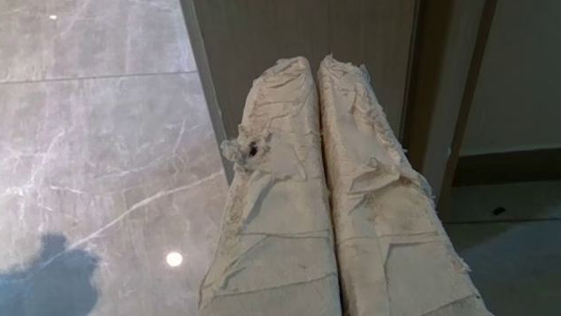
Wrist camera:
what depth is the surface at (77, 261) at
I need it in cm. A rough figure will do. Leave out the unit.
91
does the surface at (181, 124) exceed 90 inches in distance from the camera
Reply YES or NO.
NO
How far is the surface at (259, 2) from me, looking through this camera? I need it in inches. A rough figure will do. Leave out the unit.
18
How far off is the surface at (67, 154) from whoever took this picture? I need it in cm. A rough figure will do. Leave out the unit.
104
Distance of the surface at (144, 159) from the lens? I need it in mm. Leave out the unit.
1021
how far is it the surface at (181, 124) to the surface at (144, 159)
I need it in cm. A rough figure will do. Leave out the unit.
10
